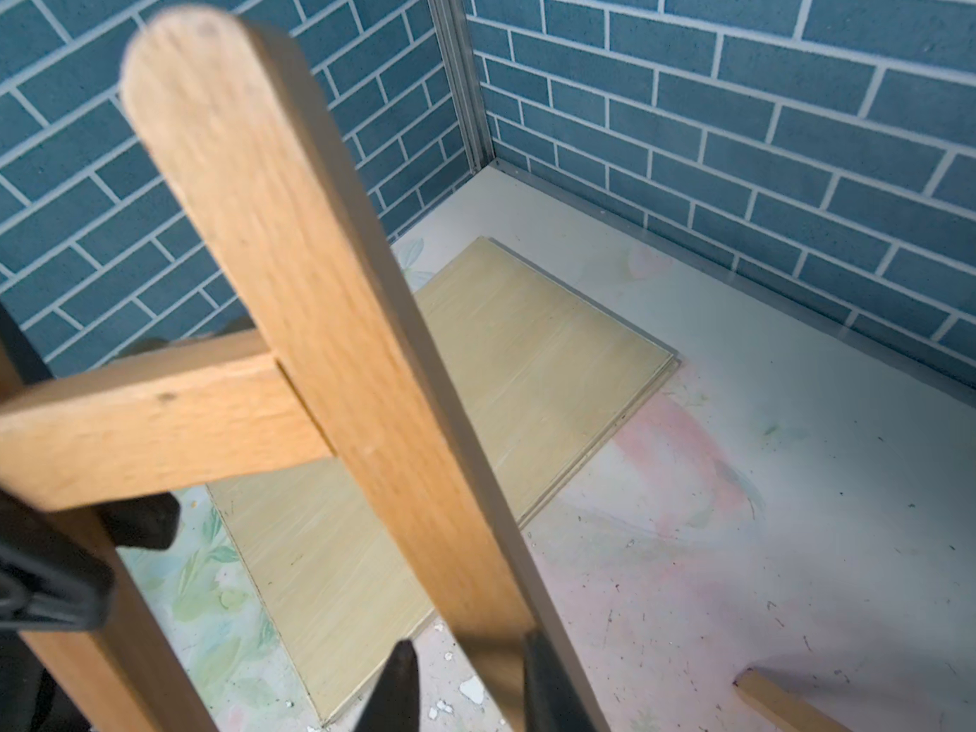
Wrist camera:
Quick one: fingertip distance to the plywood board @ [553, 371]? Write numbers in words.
Forty-four centimetres.

